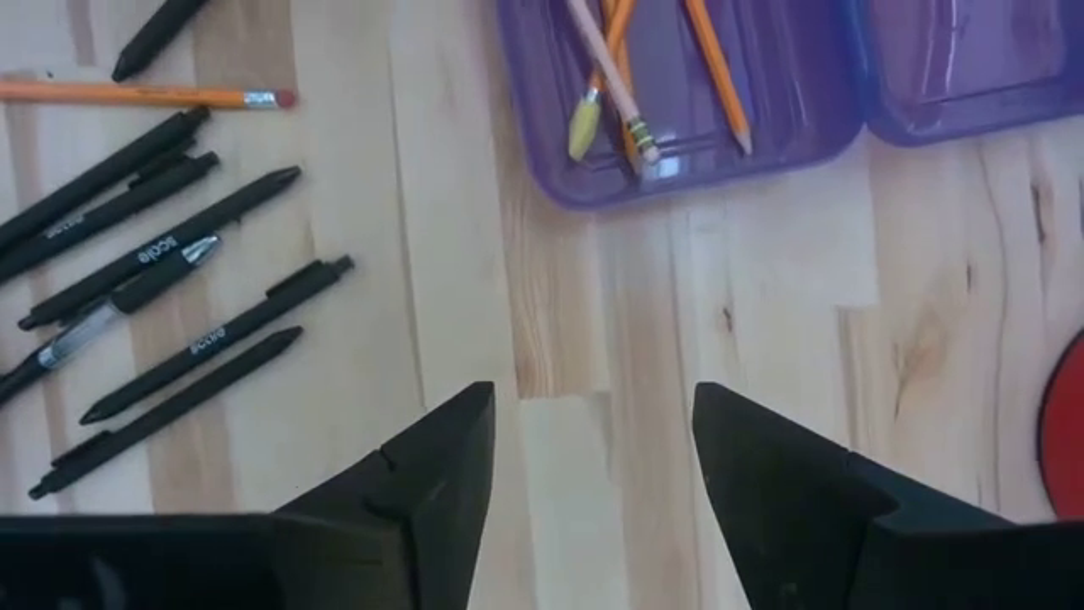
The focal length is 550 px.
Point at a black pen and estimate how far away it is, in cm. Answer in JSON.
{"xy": [107, 443], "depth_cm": 25.2}
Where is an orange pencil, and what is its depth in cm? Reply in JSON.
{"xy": [107, 94], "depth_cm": 24.7}
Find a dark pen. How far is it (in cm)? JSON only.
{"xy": [317, 277], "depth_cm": 25.0}
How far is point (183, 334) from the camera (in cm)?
25.6
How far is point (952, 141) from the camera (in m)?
0.26
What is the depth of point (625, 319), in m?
0.26
